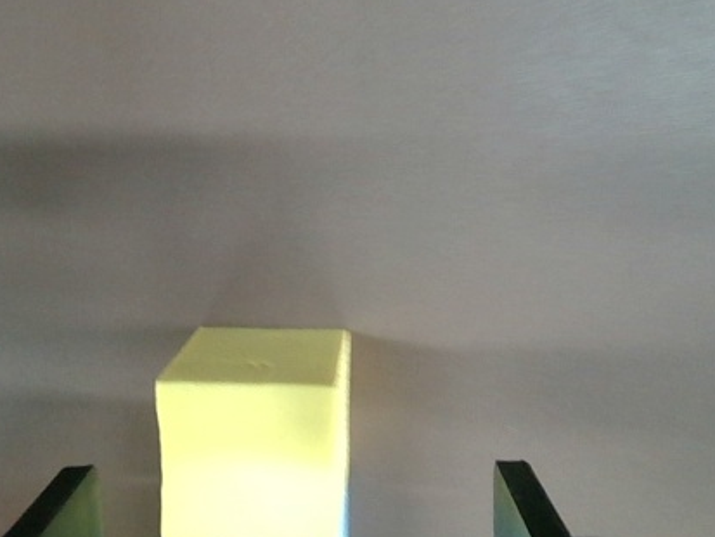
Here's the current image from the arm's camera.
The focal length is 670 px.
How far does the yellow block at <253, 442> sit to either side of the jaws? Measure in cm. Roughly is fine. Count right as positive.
-2
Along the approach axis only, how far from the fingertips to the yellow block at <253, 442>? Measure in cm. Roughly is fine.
6
